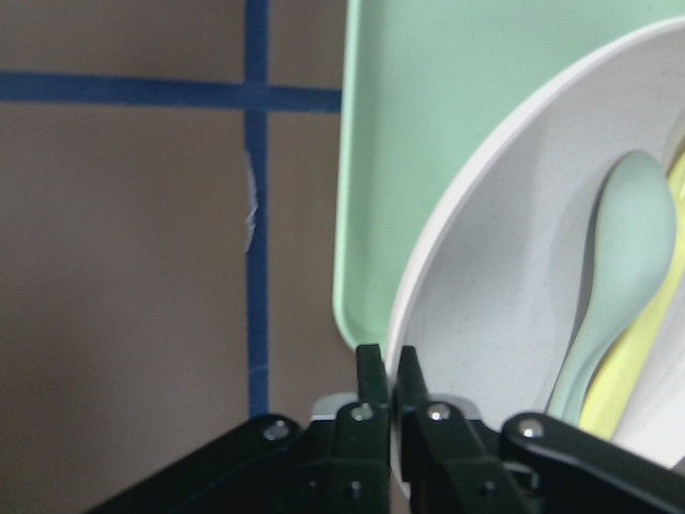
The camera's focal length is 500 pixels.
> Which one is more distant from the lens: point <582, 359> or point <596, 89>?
point <582, 359>
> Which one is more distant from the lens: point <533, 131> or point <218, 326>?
point <218, 326>
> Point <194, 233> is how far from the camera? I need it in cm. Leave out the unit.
21
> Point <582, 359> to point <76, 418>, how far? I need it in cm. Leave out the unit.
20
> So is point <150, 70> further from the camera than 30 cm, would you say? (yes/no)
No
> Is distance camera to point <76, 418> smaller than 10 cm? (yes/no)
No
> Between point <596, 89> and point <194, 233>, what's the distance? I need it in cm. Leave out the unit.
15
